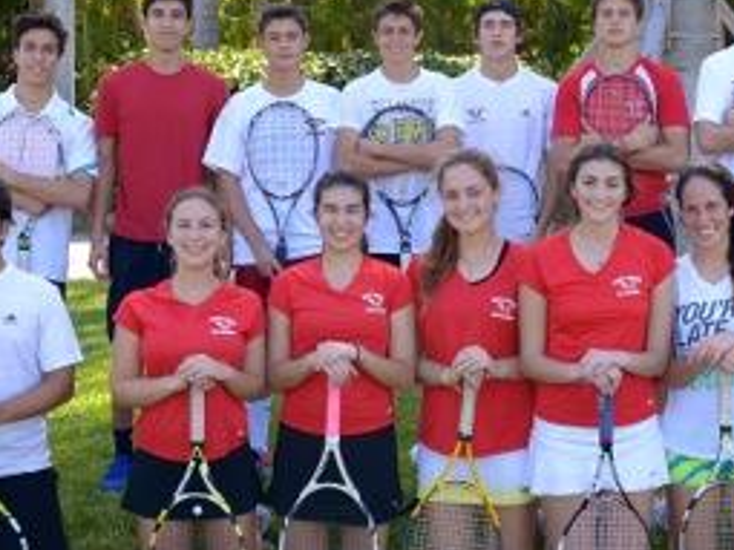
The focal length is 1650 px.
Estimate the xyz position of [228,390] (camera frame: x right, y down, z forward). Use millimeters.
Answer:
(-488, 407, 5898)

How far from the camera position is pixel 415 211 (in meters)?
7.14

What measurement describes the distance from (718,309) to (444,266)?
1.01 meters

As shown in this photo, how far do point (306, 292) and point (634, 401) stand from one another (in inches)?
49.3

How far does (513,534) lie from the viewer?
5.99 metres

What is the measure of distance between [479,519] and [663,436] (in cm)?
75

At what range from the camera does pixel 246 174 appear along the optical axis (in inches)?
276

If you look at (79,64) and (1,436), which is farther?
(79,64)

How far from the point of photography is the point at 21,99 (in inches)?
280

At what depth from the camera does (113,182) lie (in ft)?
24.2

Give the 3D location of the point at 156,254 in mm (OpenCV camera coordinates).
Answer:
(-908, -89, 7187)

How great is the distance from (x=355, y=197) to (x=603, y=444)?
1.25 m

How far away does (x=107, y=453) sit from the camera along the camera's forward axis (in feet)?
26.8

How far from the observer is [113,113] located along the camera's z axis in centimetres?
727

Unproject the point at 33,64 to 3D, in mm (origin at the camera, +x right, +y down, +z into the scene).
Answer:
(-1402, -885, 6970)

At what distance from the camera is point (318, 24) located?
28156mm

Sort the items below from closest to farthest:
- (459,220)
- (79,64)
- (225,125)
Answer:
1. (459,220)
2. (225,125)
3. (79,64)

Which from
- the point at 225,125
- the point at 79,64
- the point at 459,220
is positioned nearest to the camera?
the point at 459,220

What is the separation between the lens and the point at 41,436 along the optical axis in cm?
604

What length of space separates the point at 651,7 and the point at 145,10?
245 centimetres

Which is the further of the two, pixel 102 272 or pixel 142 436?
pixel 102 272

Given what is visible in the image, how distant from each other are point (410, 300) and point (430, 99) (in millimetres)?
1319

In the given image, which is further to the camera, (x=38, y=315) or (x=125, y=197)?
(x=125, y=197)
